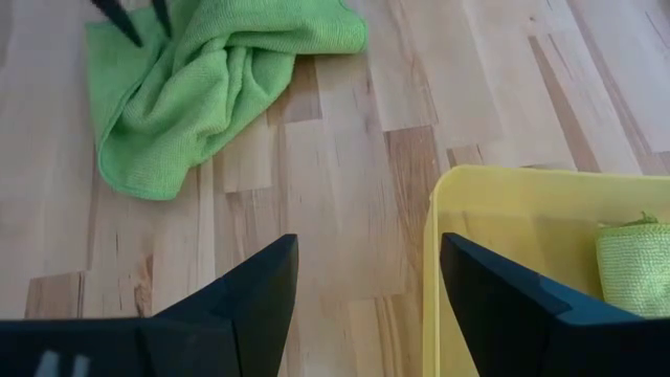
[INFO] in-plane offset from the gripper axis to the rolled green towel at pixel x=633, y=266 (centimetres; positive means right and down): 15.2, 5.0
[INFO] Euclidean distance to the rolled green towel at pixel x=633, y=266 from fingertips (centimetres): 17.3
